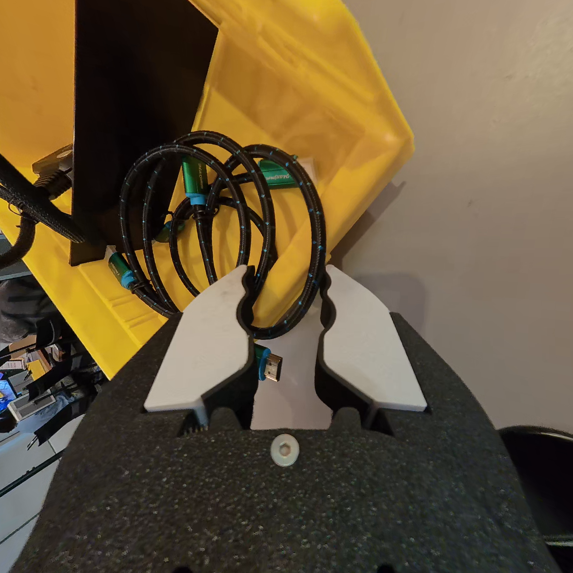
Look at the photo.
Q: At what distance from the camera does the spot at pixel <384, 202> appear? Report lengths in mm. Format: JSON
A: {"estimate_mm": 139}
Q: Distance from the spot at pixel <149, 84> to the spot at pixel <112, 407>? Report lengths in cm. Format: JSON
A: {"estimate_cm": 18}
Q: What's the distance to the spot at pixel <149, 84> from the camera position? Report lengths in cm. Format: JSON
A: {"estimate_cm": 15}
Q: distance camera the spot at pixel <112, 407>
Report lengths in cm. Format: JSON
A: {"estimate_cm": 6}
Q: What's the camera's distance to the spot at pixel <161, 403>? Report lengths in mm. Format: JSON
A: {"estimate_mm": 62}
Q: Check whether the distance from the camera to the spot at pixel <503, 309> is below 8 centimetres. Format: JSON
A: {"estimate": false}
